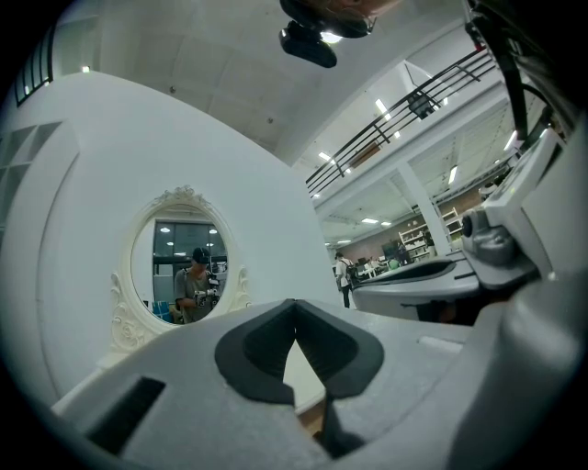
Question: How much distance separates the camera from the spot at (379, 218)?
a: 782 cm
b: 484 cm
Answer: b: 484 cm

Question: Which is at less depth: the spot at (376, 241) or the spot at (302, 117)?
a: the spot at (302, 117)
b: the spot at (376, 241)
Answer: a: the spot at (302, 117)

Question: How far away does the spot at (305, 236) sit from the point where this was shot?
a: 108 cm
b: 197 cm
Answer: a: 108 cm

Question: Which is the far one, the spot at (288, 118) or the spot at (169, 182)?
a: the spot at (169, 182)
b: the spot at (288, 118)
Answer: b: the spot at (288, 118)

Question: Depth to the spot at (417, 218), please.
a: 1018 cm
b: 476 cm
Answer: b: 476 cm

